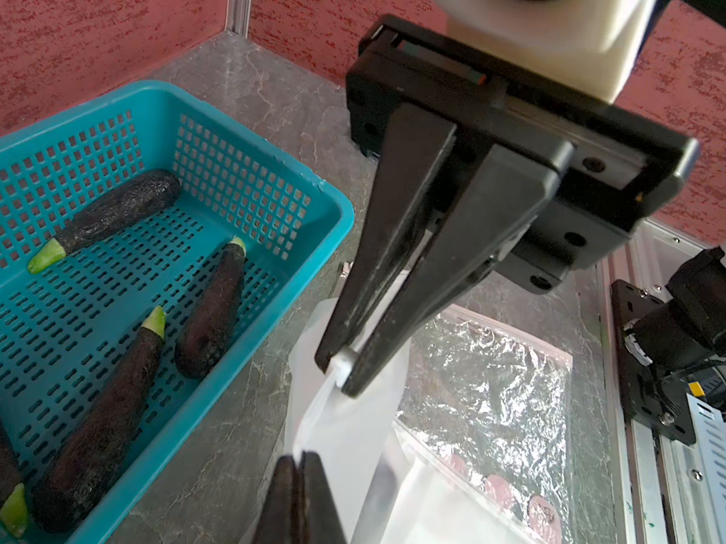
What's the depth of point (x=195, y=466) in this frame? 29.7cm from the camera.
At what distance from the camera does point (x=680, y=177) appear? I'd estimate 11.5cm.
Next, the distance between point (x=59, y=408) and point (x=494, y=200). Straight line: 33.3cm.
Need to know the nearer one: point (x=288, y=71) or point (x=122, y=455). Point (x=122, y=455) is closest.
